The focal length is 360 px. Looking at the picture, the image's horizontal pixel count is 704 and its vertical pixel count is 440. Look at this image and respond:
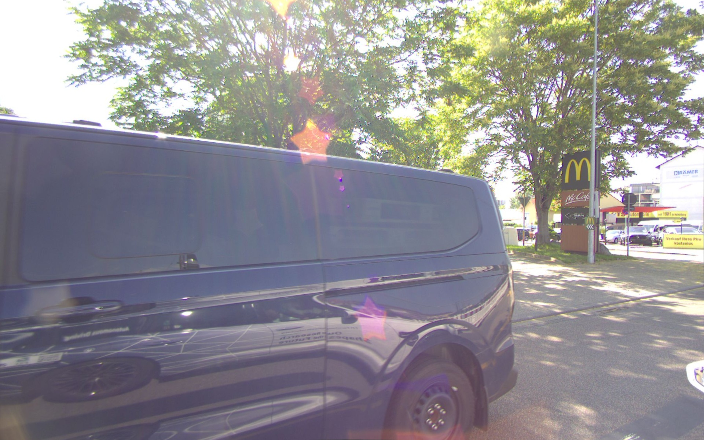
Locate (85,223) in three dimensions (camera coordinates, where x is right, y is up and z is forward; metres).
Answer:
(-1.35, -0.01, 1.81)

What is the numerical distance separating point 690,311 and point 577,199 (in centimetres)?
969

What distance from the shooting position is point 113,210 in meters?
1.53

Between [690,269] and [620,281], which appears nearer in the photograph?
[620,281]

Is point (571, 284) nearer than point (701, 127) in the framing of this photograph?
Yes

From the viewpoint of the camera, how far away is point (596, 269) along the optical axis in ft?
38.1

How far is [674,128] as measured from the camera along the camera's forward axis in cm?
1611

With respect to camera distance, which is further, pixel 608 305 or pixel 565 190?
pixel 565 190

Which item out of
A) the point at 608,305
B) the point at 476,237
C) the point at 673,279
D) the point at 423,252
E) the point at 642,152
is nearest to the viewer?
the point at 423,252

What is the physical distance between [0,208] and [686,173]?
87.7 m

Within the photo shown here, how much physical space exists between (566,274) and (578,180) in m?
6.76

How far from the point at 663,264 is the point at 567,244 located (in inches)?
132

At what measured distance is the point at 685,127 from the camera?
1629 centimetres

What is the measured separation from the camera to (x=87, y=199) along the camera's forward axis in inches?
70.2

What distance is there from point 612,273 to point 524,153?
878 centimetres

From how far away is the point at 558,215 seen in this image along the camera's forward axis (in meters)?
16.3

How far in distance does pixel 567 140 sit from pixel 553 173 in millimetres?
3339

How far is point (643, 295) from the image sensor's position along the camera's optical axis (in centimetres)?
844

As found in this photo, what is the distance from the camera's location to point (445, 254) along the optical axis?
235 centimetres

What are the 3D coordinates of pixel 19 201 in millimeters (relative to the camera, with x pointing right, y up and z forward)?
(-2371, 142, 2557)

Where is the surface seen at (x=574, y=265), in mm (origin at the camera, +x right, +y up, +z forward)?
(7588, -1425, 12482)

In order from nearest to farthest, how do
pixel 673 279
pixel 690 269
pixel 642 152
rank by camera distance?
pixel 673 279 → pixel 690 269 → pixel 642 152

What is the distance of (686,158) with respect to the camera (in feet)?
211
